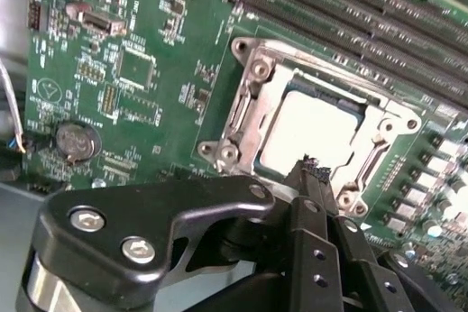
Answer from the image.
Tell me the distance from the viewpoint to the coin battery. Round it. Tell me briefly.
About 19 centimetres from the camera.
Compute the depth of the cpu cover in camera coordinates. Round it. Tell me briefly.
Roughly 19 centimetres from the viewpoint.
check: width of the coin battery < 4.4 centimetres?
Yes
